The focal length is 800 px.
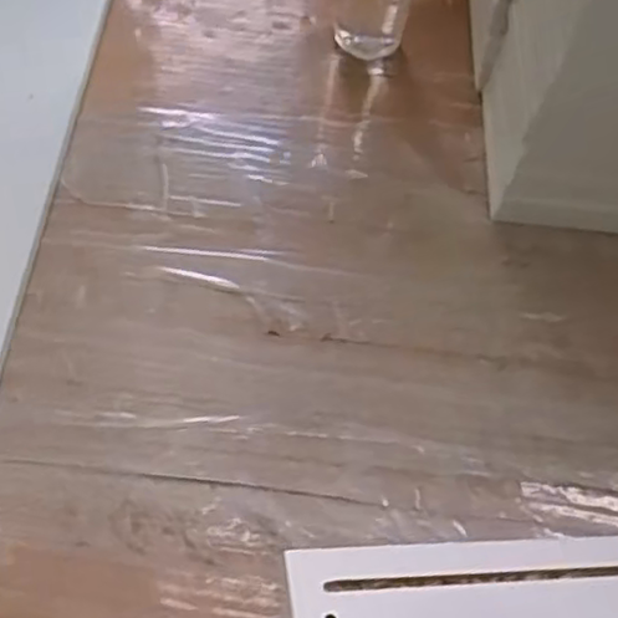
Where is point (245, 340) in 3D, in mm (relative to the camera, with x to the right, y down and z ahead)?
(-41, 20, 507)

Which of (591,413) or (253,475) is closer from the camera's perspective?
(253,475)

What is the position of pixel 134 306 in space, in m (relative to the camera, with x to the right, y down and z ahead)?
(-0.112, -0.002, 0.509)

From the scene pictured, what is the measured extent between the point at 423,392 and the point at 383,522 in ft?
0.29

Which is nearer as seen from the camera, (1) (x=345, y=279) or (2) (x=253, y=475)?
(2) (x=253, y=475)

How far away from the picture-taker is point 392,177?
0.60 meters

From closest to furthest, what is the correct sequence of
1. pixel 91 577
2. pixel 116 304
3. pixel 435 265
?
pixel 91 577 → pixel 116 304 → pixel 435 265

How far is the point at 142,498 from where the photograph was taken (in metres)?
0.44

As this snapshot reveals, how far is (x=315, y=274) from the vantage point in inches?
21.30

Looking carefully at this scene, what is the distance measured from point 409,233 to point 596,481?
0.654ft

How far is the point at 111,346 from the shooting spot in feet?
1.62

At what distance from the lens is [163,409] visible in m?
0.47

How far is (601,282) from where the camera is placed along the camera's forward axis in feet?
1.87

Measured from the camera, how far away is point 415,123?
0.65 metres

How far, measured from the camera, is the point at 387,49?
66.7 cm

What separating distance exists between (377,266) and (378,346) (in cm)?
6.1

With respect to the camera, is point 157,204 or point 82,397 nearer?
point 82,397

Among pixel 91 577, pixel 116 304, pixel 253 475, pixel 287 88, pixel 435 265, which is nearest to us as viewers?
pixel 91 577

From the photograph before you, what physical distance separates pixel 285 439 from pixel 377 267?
5.70 inches

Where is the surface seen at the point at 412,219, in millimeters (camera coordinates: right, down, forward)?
(71, -63, 577)

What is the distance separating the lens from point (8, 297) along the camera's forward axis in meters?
0.49

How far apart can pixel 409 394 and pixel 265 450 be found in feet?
0.32

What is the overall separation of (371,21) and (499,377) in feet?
0.97
